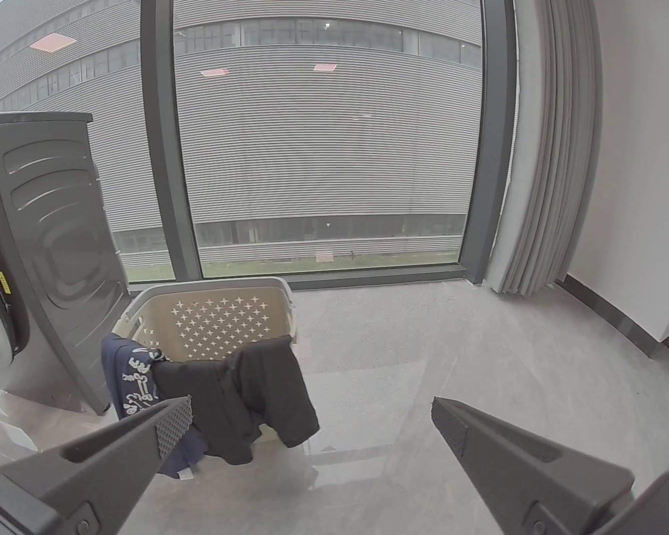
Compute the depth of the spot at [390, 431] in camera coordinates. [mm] around 623 millimetres
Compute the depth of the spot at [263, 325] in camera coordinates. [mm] around 682 millimetres
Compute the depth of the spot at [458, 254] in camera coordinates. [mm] around 1473 millimetres
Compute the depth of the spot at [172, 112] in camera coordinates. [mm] around 843 millimetres
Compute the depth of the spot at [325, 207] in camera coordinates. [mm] around 1202 millimetres
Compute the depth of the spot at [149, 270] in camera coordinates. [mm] around 1128 millimetres
